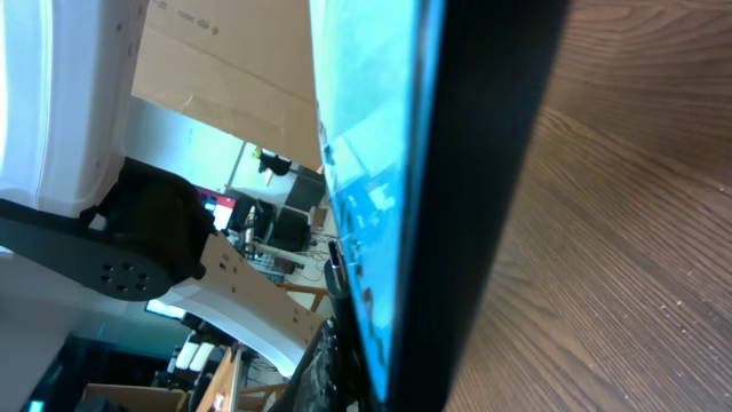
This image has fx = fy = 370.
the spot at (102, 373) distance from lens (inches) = 149.2
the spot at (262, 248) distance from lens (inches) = 108.3
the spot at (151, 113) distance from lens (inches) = 126.9
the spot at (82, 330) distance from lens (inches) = 149.4
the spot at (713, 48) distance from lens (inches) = 12.1
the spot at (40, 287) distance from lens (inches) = 140.0
